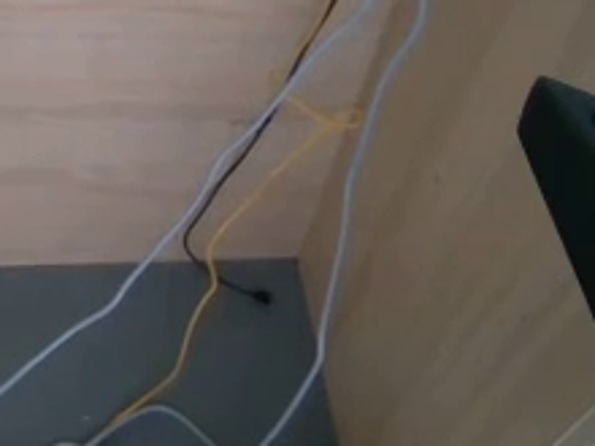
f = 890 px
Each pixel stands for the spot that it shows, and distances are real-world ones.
* **d(the spot at column 352, row 423, the spot at column 106, row 79):** 52.9 cm
* **measured distance the spot at column 266, row 352 to the spot at column 68, row 4:** 58.7 cm
* **measured depth of the spot at column 68, row 4:** 90.8 cm
* **farther one between the spot at column 255, row 33 and the spot at column 266, row 352:** the spot at column 266, row 352
